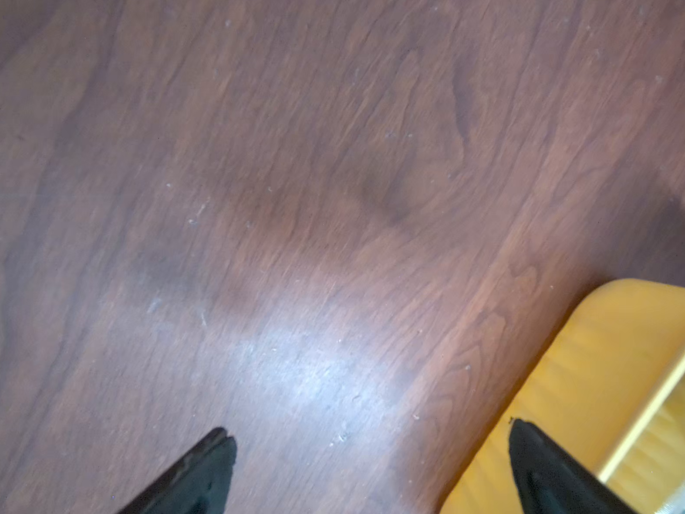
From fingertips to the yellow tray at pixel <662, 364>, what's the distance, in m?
My estimate: 0.133 m.
